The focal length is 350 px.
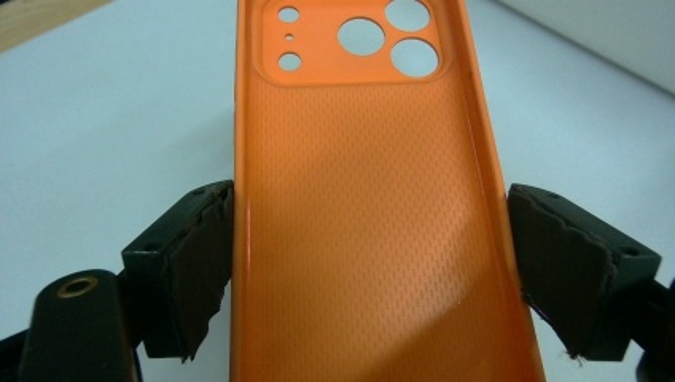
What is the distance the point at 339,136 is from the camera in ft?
0.327

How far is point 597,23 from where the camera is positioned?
0.207 meters

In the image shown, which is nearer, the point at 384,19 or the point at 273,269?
the point at 273,269

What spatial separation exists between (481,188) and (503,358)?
1.66 inches

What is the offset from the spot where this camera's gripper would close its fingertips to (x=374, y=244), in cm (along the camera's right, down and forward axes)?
(0.0, 0.6, -2.3)

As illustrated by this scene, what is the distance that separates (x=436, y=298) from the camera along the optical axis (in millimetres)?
86

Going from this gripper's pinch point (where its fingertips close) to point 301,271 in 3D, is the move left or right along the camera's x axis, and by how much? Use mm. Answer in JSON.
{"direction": "left", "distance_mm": 19}

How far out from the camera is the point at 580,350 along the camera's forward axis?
0.063m

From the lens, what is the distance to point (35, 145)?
0.198 meters

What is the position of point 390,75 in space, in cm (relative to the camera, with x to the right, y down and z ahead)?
(1.6, -3.6, 10.6)

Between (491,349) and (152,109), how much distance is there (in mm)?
214

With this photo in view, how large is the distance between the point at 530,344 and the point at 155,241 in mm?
85

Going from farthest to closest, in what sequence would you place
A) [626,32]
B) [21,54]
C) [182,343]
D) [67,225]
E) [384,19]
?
[21,54], [626,32], [67,225], [384,19], [182,343]

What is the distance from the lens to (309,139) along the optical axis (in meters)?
0.099

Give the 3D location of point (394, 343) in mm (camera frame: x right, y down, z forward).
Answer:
(14, 37, 84)

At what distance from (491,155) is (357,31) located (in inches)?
7.06

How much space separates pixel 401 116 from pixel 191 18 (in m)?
0.217

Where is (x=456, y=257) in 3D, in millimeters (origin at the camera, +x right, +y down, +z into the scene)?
(30, 17, 89)

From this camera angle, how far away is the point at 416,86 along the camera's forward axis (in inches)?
4.05

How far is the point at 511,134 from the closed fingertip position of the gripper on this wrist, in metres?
0.127

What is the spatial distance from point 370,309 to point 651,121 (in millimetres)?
218

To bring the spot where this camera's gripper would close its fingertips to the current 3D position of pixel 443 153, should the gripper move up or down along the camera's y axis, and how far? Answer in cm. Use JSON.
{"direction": "up", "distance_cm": 1.8}

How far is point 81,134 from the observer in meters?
0.201

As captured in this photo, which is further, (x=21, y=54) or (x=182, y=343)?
(x=21, y=54)

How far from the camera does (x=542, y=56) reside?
222mm

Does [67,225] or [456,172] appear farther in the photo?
[67,225]

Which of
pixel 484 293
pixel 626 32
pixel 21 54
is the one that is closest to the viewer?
pixel 484 293
